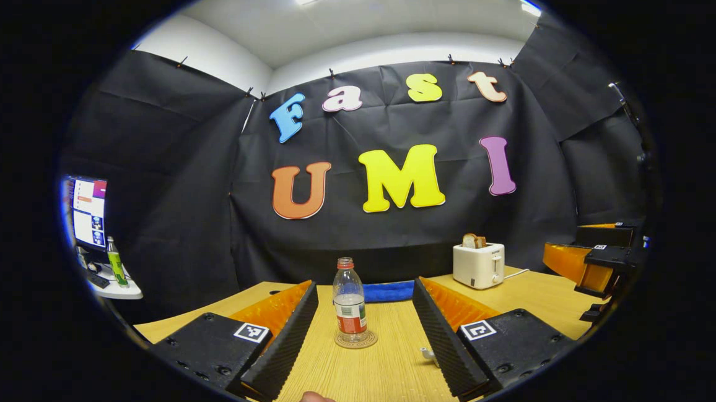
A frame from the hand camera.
Query: How far away does pixel (513, 190) sit from the point where this was shot? (in cm)
Result: 67.3 cm
Query: Distance from camera to pixel (473, 281): does it exceed 65 cm? Answer yes or no.
Result: no
Query: So how far away from us is pixel (210, 119) in this picture? (in cm)
Result: 77.3 cm
Query: What depth does the camera see pixel (224, 292) at? (in cm)
Result: 67.2 cm
Query: Depth reading at pixel (231, 280)? (in cm)
Result: 73.0 cm
